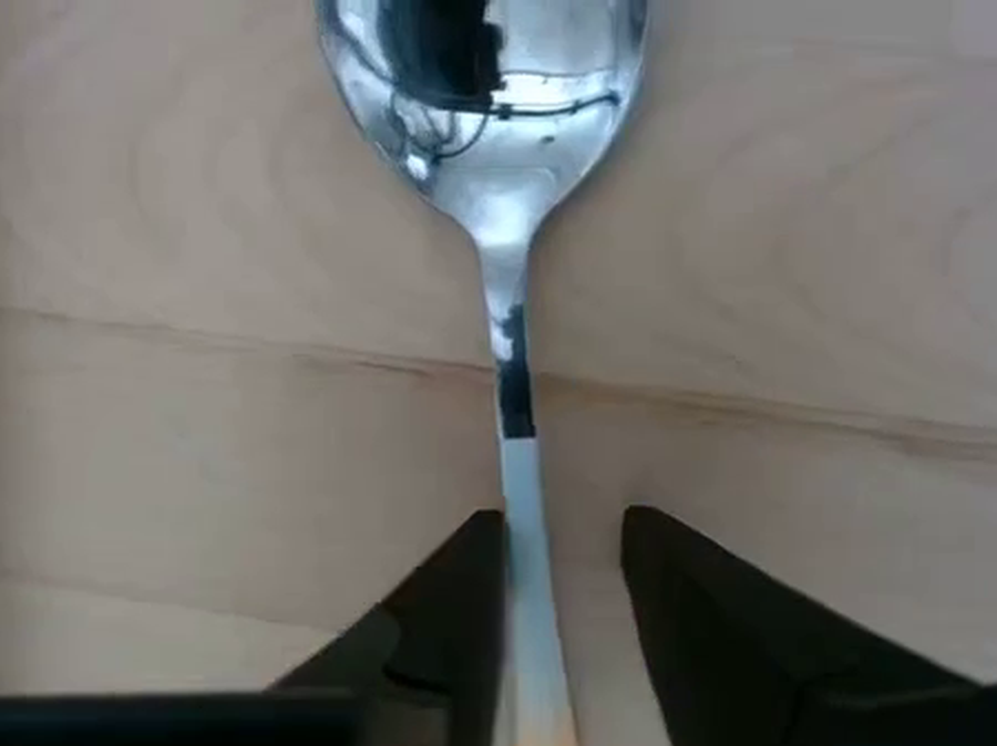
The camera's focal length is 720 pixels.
### What would it take, sideways and vertically, for the arm to point at the thin shaft at (517, 477) (millimetres)?
7 mm to the left, then 13 mm up

### Find the gripper displacement, left-right and up-down in the camera view, that aligns it with the silver bowl at (486, 80). Measure in millimetres.
11 mm to the left, then 62 mm up

### Need depth of the silver bowl at (486, 80) from the camera. Measure in millimetres.
82 mm

### Looking at this photo, what's the depth of the thin shaft at (517, 477) (millimetres)?
98 mm

